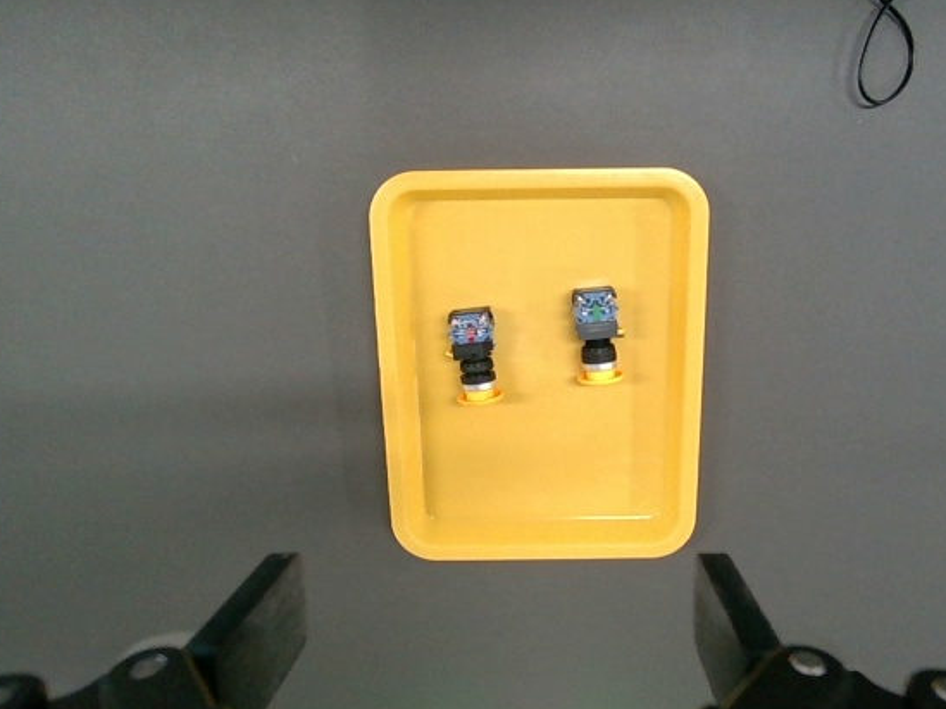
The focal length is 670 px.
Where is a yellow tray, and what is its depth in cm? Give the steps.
Pixel: (562, 470)
Endpoints: (540, 171), (540, 558)
Span in the image = 558 - 171 = 387 px
True span ~ 33.1 cm
Depth = focal length * true span / span in the image = 670 * 33.1 / 387 = 57.3 cm
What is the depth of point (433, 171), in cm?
53.8
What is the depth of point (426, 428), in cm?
58.8
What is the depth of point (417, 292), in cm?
55.9
